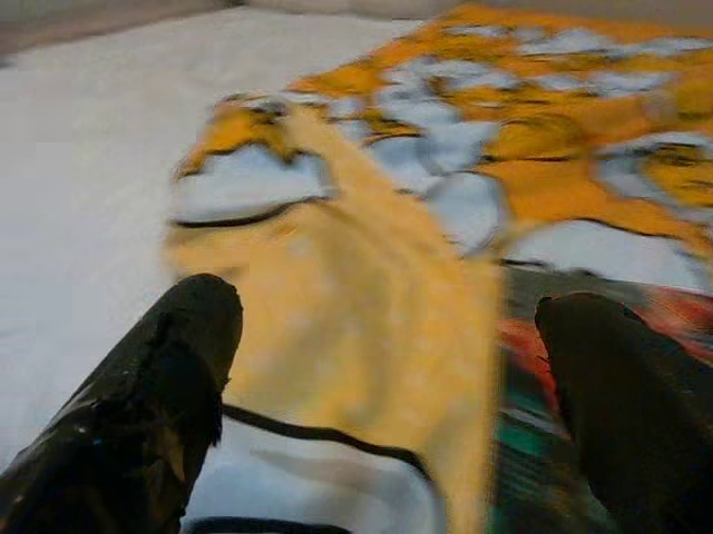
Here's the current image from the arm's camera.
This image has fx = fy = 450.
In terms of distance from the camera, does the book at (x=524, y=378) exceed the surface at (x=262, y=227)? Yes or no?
No.

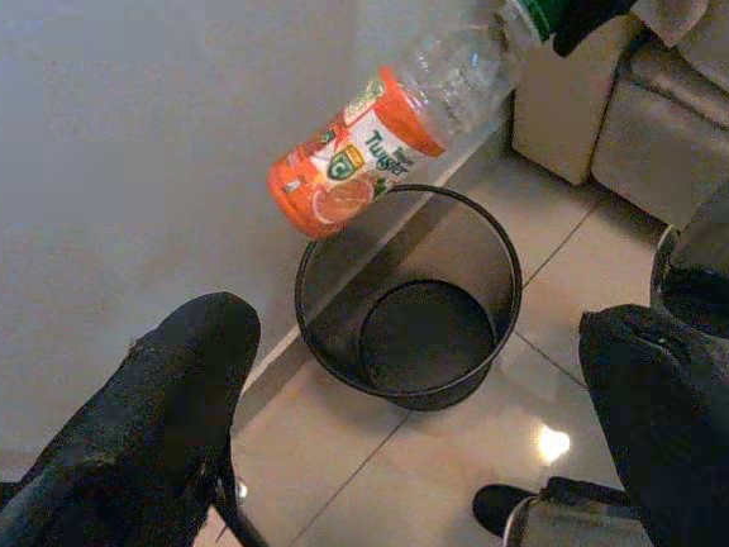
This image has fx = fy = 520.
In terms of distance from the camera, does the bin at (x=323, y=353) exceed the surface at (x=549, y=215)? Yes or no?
No.

